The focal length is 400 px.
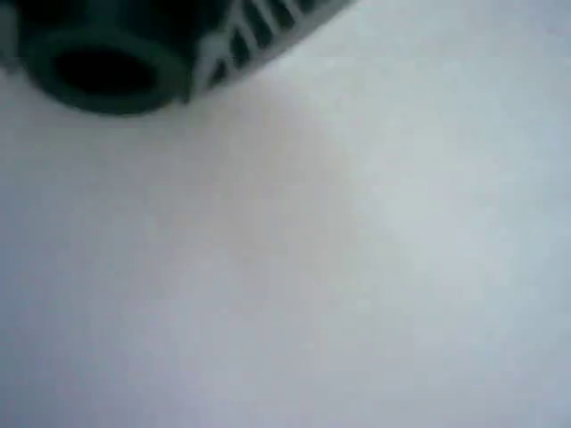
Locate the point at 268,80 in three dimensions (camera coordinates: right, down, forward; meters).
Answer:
(-0.004, -0.039, 0.124)

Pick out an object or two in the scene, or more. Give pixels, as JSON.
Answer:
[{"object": "black sleeve", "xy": [103, 69]}]

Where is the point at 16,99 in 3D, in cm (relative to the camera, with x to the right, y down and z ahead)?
(-7.9, -3.2, 12.1)

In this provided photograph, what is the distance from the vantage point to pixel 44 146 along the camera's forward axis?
0.126 meters

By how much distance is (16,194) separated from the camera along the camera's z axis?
0.130m

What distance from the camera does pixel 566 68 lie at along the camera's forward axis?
12.8 cm

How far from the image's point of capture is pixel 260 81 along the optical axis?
0.124m

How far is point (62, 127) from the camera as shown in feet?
0.408

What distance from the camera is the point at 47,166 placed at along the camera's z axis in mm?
128

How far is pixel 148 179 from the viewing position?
131mm

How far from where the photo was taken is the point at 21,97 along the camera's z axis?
12.1cm
